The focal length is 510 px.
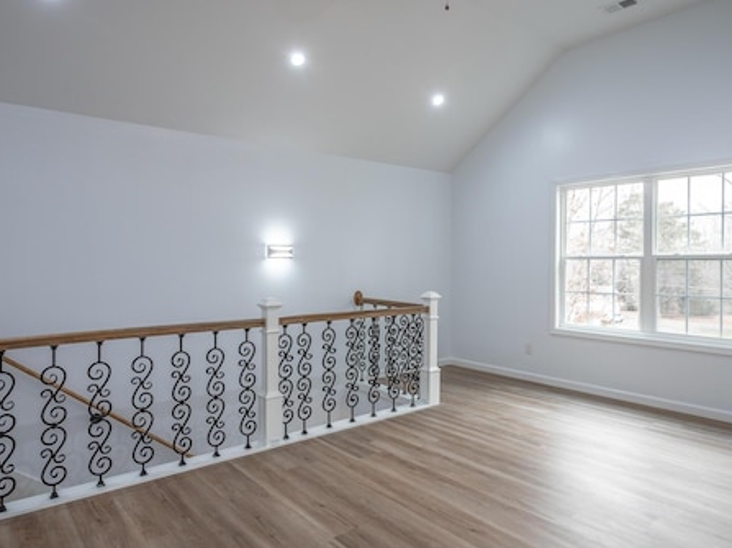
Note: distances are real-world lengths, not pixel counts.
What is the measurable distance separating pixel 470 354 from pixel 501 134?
276cm

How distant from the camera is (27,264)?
158 inches

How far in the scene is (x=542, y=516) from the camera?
110 inches

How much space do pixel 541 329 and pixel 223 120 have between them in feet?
13.1

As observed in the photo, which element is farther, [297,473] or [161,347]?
[161,347]

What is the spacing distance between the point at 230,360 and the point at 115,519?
2235mm

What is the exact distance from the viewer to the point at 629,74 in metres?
4.86

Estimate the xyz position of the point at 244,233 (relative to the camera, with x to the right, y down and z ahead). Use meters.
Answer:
(-1.19, -0.41, 5.12)

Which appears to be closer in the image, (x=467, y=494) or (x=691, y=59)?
(x=467, y=494)

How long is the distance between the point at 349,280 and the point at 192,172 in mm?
2091

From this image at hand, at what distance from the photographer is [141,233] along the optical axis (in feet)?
14.9

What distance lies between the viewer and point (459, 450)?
3749mm

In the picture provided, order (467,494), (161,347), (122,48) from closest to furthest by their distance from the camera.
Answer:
(467,494)
(122,48)
(161,347)

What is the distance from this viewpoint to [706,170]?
174 inches

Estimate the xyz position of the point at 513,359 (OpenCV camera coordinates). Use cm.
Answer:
(175, 100, 601)

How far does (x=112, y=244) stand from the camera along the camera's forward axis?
14.4 ft

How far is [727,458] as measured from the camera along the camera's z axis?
3.54m

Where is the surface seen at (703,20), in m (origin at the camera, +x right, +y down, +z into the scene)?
(2.98, -2.24, 4.33)

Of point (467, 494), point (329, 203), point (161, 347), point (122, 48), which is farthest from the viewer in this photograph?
point (329, 203)

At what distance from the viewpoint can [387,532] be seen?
104 inches

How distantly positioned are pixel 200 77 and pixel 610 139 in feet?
12.9

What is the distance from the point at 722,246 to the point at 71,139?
5592 mm
